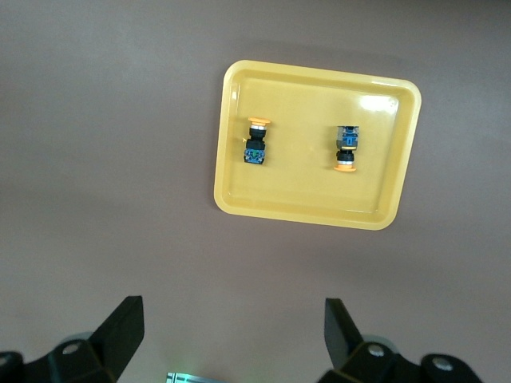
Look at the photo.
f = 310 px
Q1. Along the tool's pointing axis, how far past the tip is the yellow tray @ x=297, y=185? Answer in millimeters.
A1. 418 millimeters

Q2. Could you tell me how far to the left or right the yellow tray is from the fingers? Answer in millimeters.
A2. right by 89 millimeters

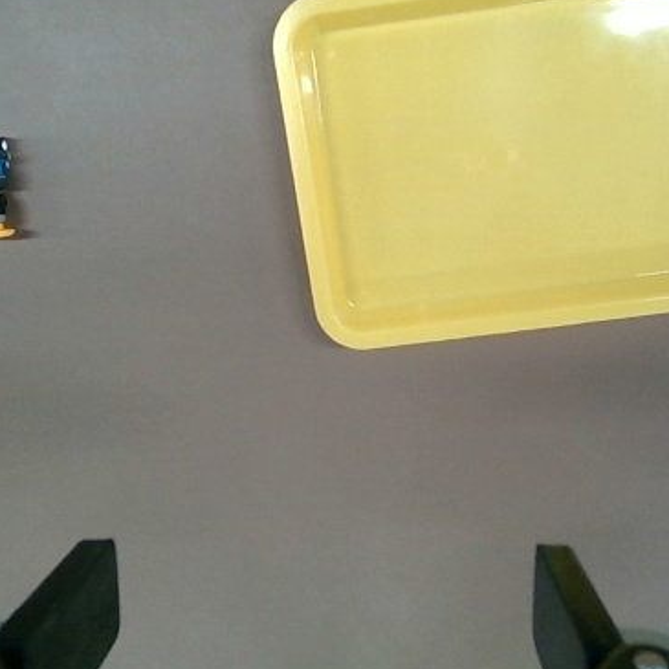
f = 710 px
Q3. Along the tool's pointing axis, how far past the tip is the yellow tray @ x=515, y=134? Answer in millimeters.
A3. 396 millimeters

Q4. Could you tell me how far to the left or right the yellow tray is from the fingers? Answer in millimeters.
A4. right by 118 millimeters

